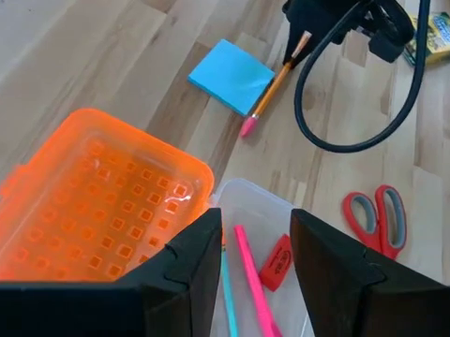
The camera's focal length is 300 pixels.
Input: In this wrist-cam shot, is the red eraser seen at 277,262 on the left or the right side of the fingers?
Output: Right.
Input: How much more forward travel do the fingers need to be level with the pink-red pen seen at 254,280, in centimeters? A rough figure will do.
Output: Around 12 cm.
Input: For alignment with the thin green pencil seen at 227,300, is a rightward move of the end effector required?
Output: Nope.
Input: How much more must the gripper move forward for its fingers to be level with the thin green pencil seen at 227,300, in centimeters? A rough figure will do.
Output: Around 11 cm.
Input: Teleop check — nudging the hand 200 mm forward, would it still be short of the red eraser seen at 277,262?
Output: Nope.
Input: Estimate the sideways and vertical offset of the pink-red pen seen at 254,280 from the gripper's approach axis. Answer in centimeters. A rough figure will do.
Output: 1 cm right / 13 cm down.
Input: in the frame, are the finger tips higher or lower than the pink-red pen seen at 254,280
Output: Higher.
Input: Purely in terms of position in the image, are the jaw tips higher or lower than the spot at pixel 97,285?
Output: Higher.
